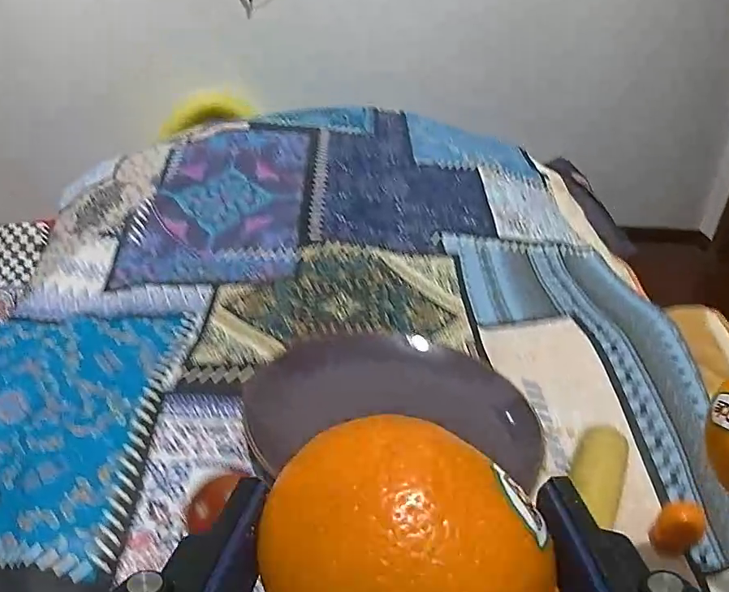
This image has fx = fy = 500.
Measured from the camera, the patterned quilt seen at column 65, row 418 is 29.9 cm away.
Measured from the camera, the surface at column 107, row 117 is 122.9 cm away.
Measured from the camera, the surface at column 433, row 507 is 7.9 cm away.
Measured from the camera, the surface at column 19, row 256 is 72.4 cm away.
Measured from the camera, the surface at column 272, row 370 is 33.8 cm away.
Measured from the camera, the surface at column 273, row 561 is 8.4 cm away.
